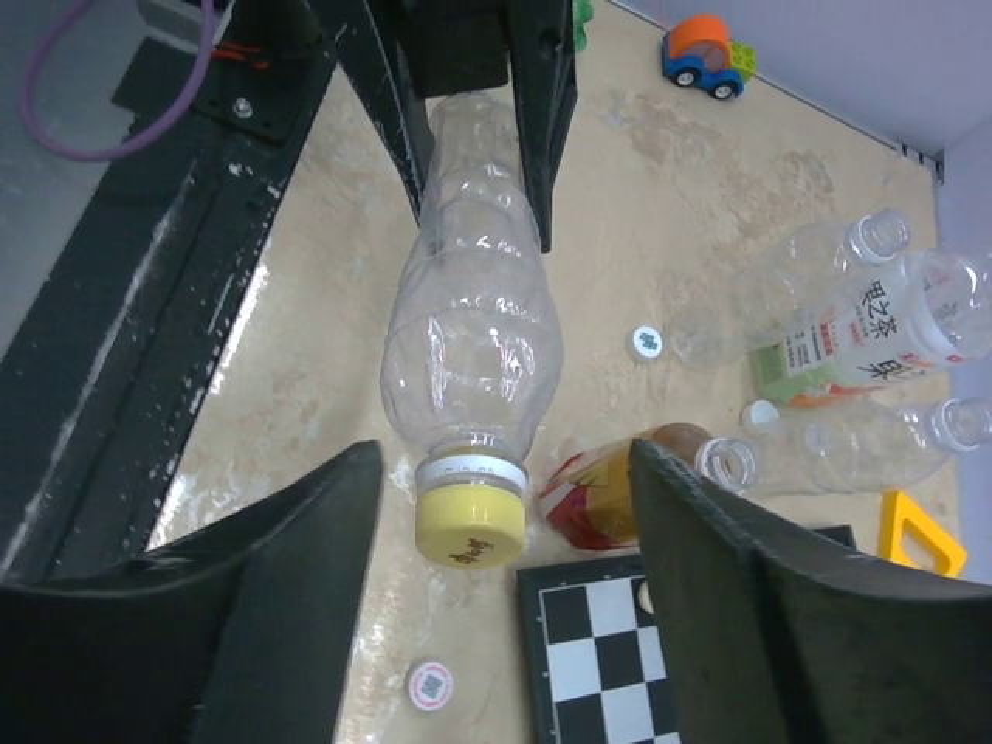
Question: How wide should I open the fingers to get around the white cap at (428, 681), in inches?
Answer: I'd put it at 1.1 inches.

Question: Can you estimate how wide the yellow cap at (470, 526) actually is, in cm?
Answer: 2.8 centimeters

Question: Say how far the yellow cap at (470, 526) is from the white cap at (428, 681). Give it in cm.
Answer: Best guess: 28.6 centimeters.

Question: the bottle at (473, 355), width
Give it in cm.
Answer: My estimate is 5.4 centimeters.

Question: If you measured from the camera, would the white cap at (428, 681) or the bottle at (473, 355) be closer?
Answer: Looks like the bottle.

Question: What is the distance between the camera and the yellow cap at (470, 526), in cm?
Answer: It's roughly 15.4 centimeters from the lens.

